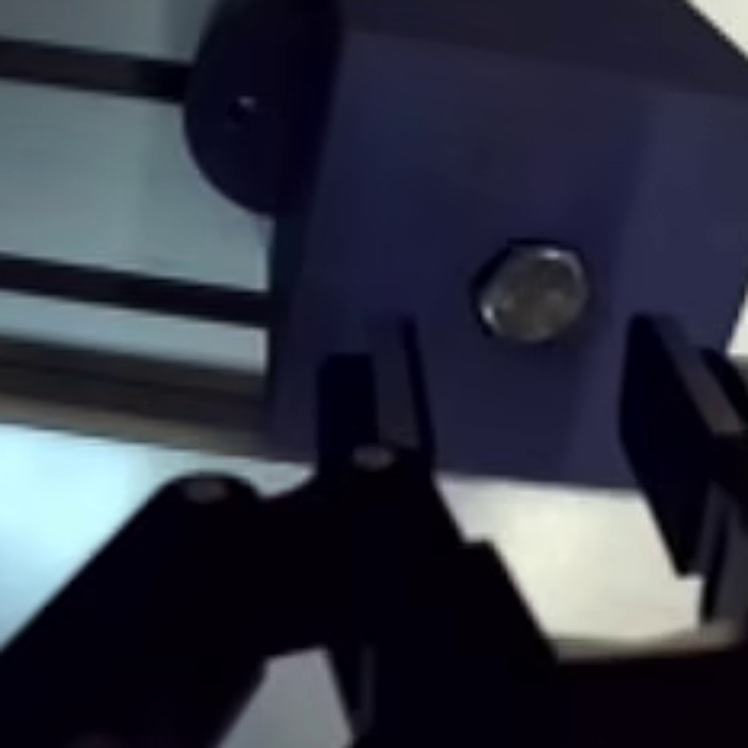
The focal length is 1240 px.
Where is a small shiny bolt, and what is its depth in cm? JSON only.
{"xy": [537, 287], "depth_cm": 19.0}
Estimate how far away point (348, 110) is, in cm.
17.9
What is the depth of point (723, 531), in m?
0.131
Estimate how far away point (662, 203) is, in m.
0.187
